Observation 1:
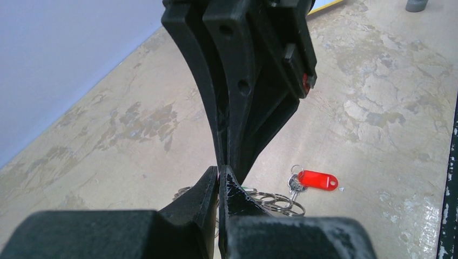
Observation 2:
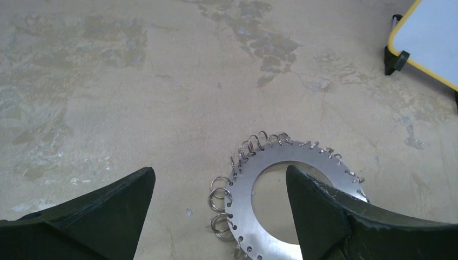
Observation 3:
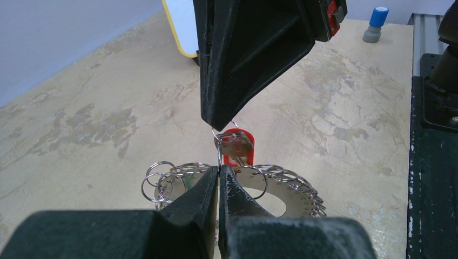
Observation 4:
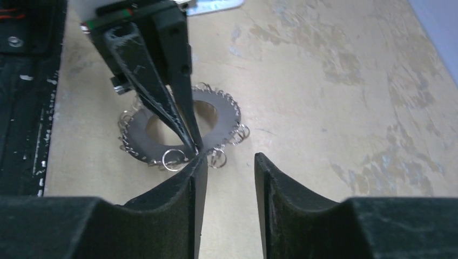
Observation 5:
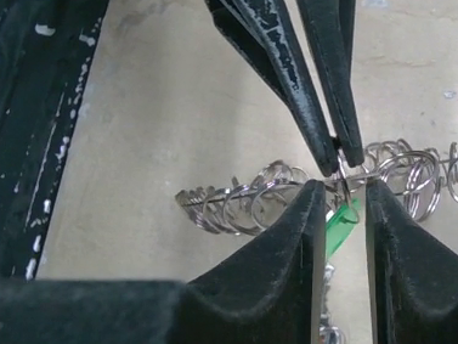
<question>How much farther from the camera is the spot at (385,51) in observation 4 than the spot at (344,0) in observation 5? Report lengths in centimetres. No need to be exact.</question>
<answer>29 centimetres.</answer>
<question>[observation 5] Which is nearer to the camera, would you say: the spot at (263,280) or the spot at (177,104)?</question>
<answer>The spot at (263,280).</answer>
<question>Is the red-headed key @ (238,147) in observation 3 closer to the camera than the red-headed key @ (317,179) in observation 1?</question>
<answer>Yep.</answer>
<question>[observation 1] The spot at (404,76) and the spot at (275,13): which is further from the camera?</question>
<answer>The spot at (404,76).</answer>
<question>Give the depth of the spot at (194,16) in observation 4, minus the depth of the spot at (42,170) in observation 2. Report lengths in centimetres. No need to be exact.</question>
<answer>18 centimetres.</answer>
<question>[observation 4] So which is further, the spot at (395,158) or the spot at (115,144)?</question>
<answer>The spot at (395,158).</answer>
